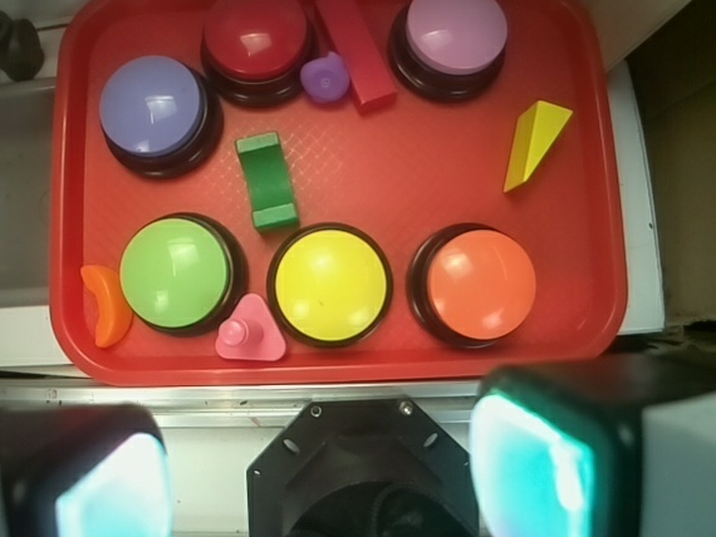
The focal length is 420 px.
Input: please estimate depth for the orange button near x=480, y=284
Give it in inches.
Output: 10.9
Input: what is distance of the orange crescent near x=106, y=305 to the camera
Give it in inches.
Output: 10.9
Input: Please determine how far apart the pink button near x=452, y=25 and the orange button near x=480, y=284 are. Give it in inches.
Output: 7.3
Input: Does the point at x=657, y=305 appear deeper in the image than the yellow button near x=329, y=284?
Output: yes
